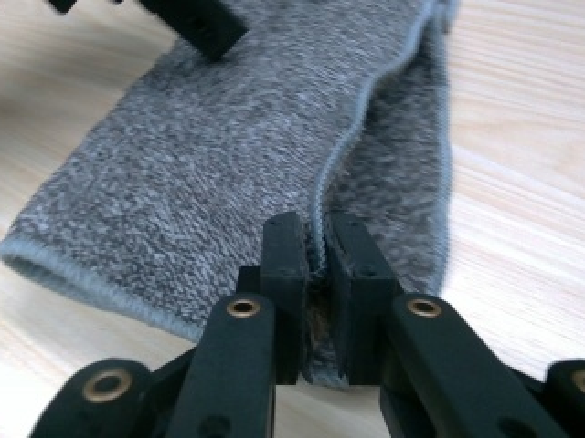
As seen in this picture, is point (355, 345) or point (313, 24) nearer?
point (355, 345)

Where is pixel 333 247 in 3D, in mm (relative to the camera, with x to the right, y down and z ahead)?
(9, 6, 90)

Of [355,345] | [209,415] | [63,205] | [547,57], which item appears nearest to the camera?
[209,415]

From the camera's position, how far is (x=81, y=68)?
0.221 metres

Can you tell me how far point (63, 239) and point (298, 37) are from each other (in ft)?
0.504

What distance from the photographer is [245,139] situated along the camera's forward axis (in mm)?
166

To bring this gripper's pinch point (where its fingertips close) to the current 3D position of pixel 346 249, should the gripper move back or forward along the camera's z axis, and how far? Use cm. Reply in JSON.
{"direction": "back", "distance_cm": 2.6}

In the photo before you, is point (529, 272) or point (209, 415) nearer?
point (209, 415)

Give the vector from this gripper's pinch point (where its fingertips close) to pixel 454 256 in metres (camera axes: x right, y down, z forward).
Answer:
(0.054, 0.007, 0.032)

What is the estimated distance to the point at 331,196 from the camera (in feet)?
0.484

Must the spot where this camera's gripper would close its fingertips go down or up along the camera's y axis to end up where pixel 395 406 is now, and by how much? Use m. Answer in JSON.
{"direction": "down", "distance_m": 0.026}

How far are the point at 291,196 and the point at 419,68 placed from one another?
11.1 centimetres

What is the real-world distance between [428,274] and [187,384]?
0.295ft

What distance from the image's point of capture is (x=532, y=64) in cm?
20.9

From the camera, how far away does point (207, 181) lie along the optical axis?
152 mm

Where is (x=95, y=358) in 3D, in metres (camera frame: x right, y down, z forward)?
(-0.065, 0.046, 0.128)

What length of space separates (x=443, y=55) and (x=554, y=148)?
7.0cm

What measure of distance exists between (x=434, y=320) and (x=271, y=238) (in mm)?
39

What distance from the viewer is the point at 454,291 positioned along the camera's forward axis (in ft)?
0.442

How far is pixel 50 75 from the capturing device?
218 mm

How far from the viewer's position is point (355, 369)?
0.080m

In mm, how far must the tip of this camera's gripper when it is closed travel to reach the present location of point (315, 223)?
8

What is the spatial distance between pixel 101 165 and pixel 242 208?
0.215 ft

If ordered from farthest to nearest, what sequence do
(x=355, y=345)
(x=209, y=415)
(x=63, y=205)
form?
(x=63, y=205), (x=355, y=345), (x=209, y=415)

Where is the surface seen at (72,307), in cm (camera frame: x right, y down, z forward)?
(-7.9, 3.2, 13.8)

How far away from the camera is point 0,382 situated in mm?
124

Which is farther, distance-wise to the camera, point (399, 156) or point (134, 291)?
point (399, 156)
